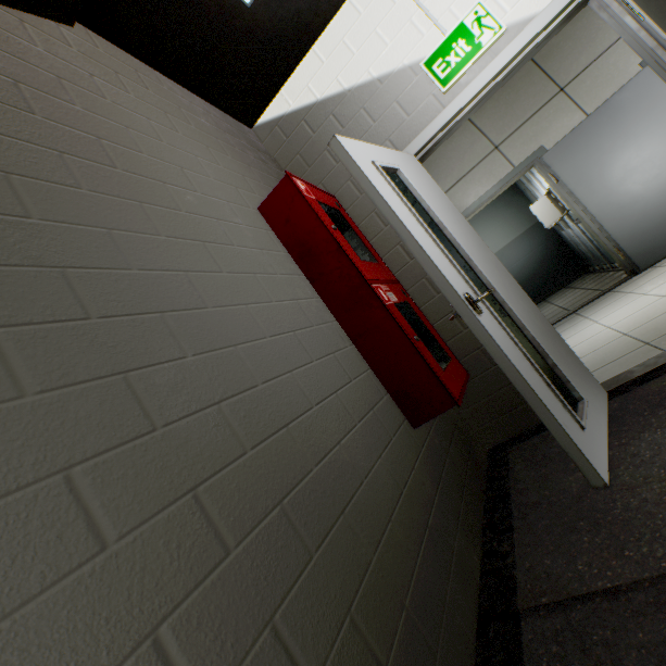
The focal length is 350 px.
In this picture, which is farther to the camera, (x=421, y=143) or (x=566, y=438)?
(x=421, y=143)

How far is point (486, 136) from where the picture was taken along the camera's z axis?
520 centimetres

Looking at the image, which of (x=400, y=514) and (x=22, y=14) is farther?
(x=22, y=14)

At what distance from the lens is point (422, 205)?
6.83 ft

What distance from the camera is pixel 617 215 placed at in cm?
456

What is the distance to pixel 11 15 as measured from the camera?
145 cm

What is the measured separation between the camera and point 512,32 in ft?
7.35

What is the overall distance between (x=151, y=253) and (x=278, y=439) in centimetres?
77

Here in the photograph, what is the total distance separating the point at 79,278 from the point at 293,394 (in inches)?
29.5

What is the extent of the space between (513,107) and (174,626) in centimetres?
645

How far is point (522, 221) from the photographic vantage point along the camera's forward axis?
834 centimetres

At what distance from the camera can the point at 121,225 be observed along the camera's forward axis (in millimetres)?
1175

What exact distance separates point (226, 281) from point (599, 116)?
5.49 metres

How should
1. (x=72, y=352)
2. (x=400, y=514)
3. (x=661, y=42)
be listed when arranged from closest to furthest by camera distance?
(x=72, y=352) < (x=400, y=514) < (x=661, y=42)

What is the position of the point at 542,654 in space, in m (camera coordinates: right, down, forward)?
(0.64, 0.98, 1.04)

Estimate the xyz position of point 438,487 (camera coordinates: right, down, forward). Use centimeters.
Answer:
(52, 76, 170)

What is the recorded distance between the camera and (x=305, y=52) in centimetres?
282

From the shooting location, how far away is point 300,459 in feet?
3.71

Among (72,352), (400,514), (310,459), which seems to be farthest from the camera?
(400,514)

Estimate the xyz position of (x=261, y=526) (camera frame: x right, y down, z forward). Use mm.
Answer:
(-184, 497, 885)

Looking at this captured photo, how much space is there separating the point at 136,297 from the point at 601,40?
6.46 metres

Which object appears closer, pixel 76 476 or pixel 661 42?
pixel 76 476

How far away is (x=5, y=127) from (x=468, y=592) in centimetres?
227
